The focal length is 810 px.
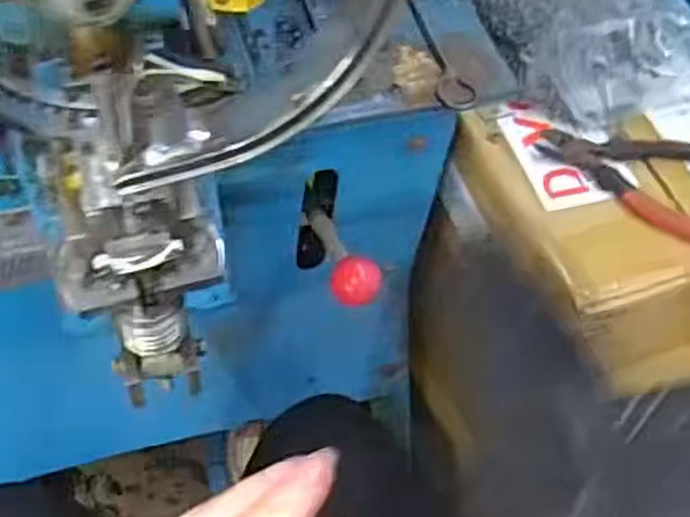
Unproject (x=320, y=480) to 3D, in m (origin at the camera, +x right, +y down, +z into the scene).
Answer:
(-0.008, 0.067, 0.249)

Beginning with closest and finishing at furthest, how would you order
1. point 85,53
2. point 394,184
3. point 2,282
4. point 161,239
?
point 85,53
point 161,239
point 2,282
point 394,184

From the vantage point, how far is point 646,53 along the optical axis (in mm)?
613

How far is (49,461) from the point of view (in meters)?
0.733

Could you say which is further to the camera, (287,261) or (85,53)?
(287,261)

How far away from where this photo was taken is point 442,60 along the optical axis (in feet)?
1.912

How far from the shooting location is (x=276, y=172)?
590mm

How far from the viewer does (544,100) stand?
2.082 feet

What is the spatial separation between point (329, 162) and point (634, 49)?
0.246 m

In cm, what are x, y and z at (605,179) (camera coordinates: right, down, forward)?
(19.2, -5.9, 60.2)

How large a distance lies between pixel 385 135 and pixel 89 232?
0.257 metres

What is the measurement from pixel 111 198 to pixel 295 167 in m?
0.231

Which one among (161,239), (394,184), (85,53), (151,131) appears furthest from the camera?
(394,184)

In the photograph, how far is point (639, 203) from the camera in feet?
1.940

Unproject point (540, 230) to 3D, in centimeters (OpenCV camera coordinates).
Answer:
(14.1, -2.1, 58.8)

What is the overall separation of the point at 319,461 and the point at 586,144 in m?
0.432

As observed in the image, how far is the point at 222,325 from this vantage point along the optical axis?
0.707m

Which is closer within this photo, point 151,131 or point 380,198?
point 151,131

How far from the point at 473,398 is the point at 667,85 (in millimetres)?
293

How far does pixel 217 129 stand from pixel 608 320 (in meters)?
0.347

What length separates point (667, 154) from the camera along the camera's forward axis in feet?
2.037

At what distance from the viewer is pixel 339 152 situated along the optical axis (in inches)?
23.20

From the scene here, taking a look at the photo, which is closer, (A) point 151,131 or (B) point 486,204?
(A) point 151,131
